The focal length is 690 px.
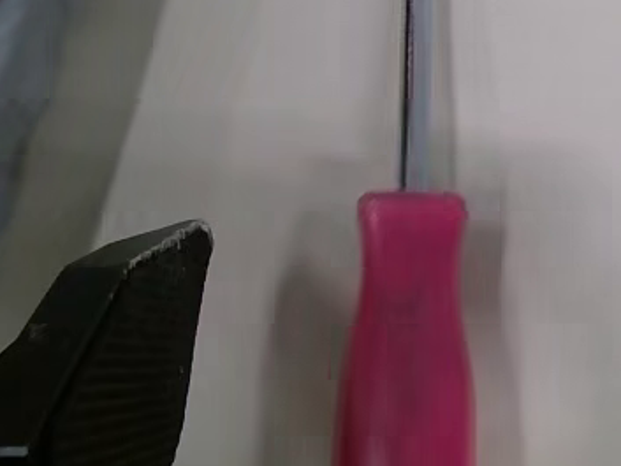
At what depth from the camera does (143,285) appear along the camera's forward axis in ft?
0.263

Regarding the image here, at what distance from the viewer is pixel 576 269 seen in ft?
0.360

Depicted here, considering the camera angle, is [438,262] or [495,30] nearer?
[438,262]

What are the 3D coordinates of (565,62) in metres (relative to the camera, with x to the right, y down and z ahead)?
(0.047, -0.031, 0.122)

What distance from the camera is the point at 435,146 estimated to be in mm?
120

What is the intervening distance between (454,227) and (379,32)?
0.044 m

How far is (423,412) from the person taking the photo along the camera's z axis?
0.097m

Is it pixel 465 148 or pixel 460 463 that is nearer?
pixel 460 463

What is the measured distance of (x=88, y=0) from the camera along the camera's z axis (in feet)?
0.442

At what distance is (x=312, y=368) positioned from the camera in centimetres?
11.1

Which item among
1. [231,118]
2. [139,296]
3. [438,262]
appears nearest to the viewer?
[139,296]

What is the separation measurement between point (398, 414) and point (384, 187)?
0.130ft

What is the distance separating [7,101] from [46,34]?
1.6 centimetres

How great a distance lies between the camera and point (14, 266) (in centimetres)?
12.0

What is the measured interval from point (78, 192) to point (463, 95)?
6.9 cm

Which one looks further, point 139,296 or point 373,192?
point 373,192

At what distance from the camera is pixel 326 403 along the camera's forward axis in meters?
0.109

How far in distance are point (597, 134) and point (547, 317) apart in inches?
1.35

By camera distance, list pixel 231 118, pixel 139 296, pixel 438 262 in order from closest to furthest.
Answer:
pixel 139 296 → pixel 438 262 → pixel 231 118

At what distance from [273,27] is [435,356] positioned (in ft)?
0.227

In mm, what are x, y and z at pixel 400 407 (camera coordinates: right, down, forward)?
(12, 24, 97)

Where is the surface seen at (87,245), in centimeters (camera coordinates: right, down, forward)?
(-3.7, 0.2, 12.1)

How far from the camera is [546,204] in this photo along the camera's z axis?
11.4 cm
